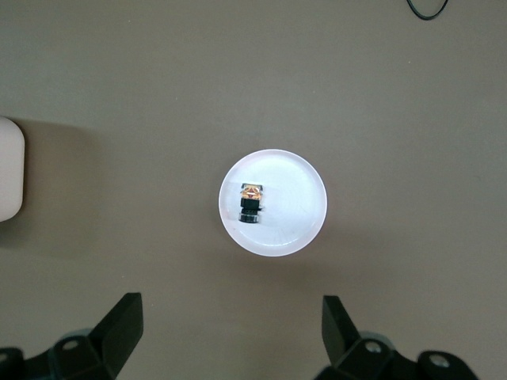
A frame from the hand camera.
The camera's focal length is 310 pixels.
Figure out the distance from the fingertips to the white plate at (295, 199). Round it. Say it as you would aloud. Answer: thirty-eight centimetres
